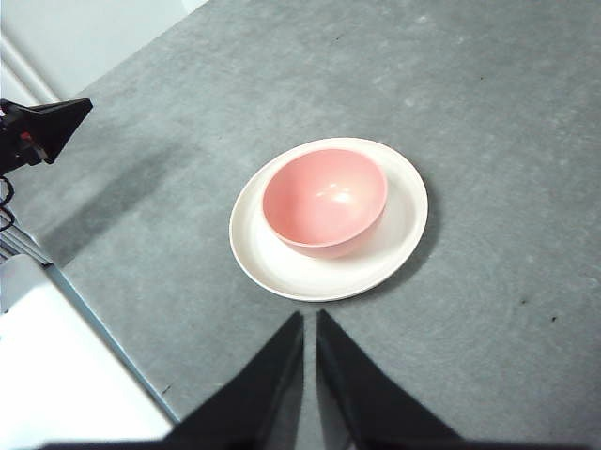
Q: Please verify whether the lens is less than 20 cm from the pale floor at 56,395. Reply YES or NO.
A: NO
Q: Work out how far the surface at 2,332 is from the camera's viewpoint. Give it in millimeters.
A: 458 mm from the camera.
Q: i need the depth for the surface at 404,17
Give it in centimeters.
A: It's 63.6 cm away.
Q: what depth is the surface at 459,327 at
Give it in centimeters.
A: Roughly 34.8 cm.
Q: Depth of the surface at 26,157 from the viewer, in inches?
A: About 17.8 in from the camera.
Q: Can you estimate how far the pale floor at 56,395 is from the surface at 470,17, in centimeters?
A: Around 67.8 cm.
